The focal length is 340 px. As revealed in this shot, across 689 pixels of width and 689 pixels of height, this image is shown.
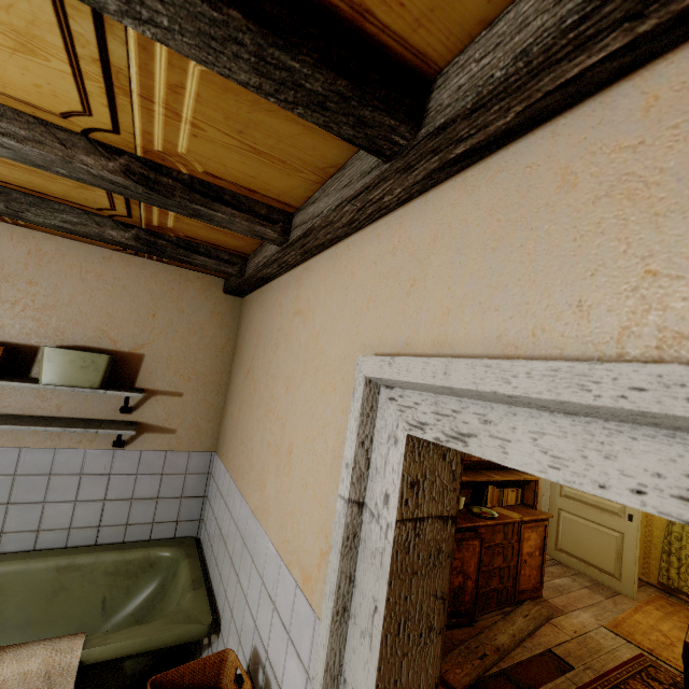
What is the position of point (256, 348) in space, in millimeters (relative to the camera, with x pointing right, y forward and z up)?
(-594, 2334, -26)

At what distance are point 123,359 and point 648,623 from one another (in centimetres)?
603

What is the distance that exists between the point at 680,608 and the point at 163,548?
6039mm

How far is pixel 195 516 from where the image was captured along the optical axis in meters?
2.83

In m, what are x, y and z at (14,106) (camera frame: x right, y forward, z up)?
(-1.03, 1.08, 0.74)

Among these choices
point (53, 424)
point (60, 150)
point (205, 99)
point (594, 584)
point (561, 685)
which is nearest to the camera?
point (205, 99)

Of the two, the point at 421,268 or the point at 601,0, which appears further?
the point at 421,268

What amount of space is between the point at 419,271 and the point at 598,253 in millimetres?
452

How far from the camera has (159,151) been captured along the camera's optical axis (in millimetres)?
1205

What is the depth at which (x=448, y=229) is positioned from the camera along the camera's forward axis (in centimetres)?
89

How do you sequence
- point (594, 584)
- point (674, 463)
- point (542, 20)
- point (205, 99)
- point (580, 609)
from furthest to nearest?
point (594, 584), point (580, 609), point (205, 99), point (542, 20), point (674, 463)

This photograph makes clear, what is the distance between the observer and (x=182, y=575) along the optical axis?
235 cm

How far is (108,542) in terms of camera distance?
2537 mm

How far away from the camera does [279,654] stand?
1296 mm

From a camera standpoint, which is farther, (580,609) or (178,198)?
(580,609)

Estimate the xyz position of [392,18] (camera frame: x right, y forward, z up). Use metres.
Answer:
(0.09, 0.66, 0.62)

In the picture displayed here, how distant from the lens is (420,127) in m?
0.78

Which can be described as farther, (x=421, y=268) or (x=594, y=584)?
(x=594, y=584)

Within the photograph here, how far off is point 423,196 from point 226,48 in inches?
23.4

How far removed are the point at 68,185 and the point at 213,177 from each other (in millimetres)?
815

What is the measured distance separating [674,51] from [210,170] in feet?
4.17

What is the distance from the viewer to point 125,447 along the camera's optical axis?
2596 millimetres

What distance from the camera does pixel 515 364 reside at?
23.7 inches
